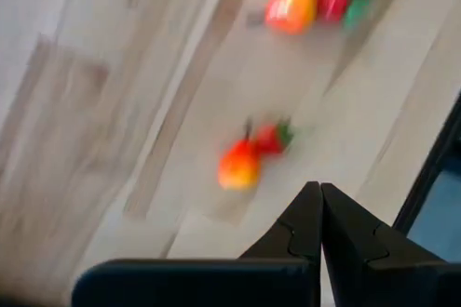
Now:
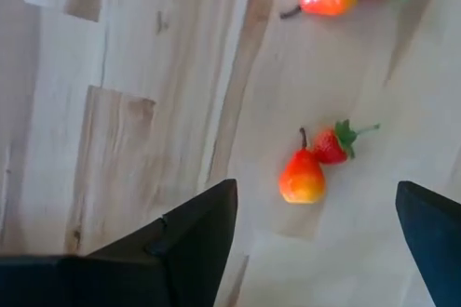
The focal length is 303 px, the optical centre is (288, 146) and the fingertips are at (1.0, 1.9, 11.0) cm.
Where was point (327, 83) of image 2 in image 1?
[276, 85]
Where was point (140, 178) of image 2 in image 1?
[79, 141]
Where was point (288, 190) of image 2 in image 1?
[227, 173]
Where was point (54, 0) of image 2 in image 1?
out of view
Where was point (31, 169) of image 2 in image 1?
out of view
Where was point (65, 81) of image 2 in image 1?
[16, 27]
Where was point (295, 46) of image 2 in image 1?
[254, 49]
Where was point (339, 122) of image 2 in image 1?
[283, 117]
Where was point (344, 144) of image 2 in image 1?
[283, 137]
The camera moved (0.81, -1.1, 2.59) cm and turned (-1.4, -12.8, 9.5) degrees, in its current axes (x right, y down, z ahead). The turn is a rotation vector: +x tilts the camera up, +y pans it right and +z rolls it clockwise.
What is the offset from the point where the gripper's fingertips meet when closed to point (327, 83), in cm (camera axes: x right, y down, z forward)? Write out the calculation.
Same point in image 1: (276, 85)
Lens distortion: small
With the camera's turn undone = (276, 85) rotated by (1.4, 12.8, -9.5) degrees = (333, 74)
Disparity in y = 74 - 83 = -9 px, too small to triangulate
Depth ≈ 20.8 cm
Right of the camera = (x - centre x) × depth / focal length = (327 - 288) × 20.8 / 303 = 2.7 cm
Down from the camera = (y - centre y) × depth / focal length = (83 - 146) × 20.8 / 303 = -4.3 cm
Offset = (right, down, depth) - fingertips = (2.7, -4.3, 20.8) - (1.0, 1.9, 11.0) = (1.7, -6.2, 9.8) cm
Between the fingers? no
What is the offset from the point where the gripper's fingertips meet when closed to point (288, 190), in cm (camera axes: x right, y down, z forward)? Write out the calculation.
Same point in image 1: (227, 173)
Lens distortion: small
With the camera's turn undone = (227, 173) rotated by (1.4, 12.8, -9.5) degrees = (300, 169)
Disparity in y = 169 - 190 = -21 px
Pixels from centre = 169 - 146 = 23 px
Depth = (focal length × move down - pixels from centre × move ahead) / disparity = (303 × (-1.1) - 23 × 2.59) / (-21) = (-333.3 - 59.57) / (-21) = -392.87 / (-21) = 18.7 cm
Right of the camera = (x - centre x) × depth / focal length = (288 - 288) × 18.7 / 303 = 0.0 cm
Down from the camera = (y - centre y) × depth / focal length = (190 - 146) × 18.7 / 303 = 2.7 cm
Offset = (right, down, depth) - fingertips = (0.0, 2.7, 18.7) - (1.0, 1.9, 11.0) = (-1.0, 0.8, 7.7) cm
Between the fingers? no
